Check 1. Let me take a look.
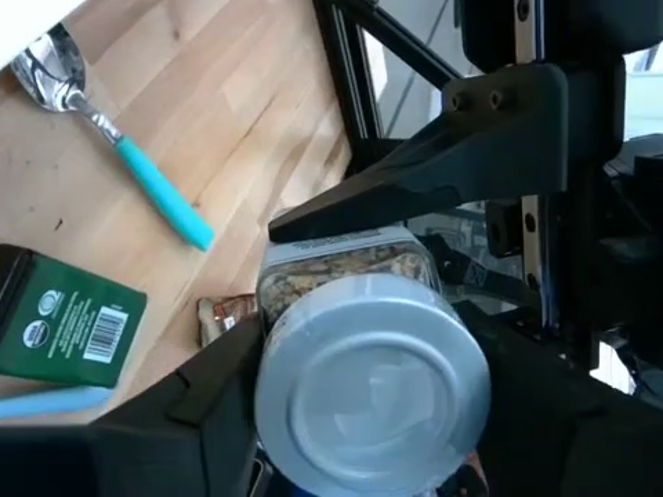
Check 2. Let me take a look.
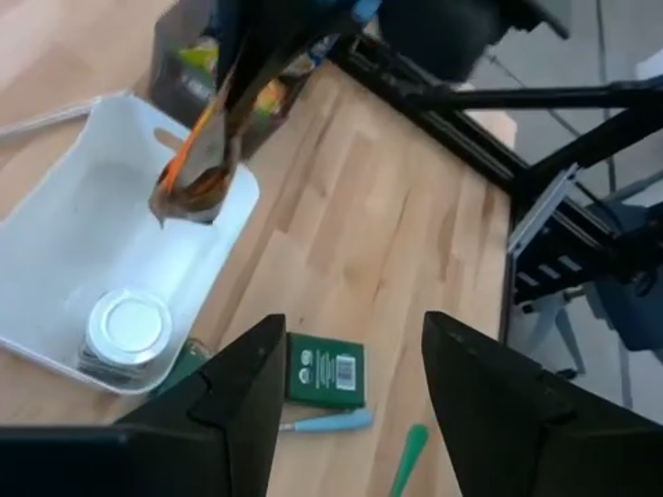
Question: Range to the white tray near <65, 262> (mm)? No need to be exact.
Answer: 339 millimeters

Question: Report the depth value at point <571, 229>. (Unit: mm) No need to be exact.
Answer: 729 millimeters

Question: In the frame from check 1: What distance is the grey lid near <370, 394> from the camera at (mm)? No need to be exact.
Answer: 80 millimeters

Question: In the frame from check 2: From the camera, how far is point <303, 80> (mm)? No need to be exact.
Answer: 475 millimeters

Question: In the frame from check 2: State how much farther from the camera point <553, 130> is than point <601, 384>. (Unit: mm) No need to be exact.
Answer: 665 millimeters

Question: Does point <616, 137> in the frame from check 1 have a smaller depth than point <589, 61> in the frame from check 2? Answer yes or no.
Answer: yes

